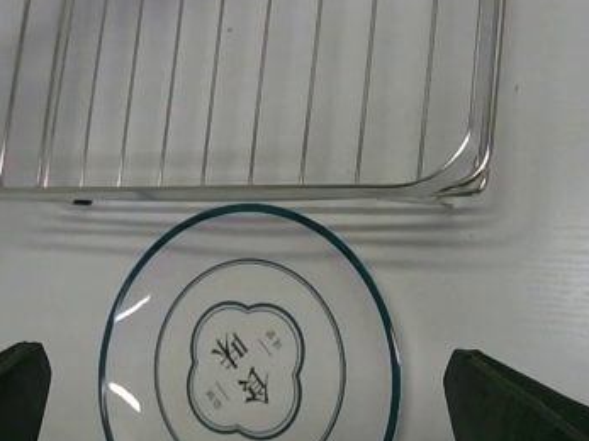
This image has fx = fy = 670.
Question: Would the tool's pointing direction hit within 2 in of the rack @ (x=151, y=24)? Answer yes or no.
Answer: No.

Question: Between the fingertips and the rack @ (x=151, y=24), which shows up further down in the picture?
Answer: The fingertips.

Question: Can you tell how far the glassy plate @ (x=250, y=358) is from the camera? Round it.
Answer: 14 in.

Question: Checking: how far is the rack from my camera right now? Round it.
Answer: 17 in.

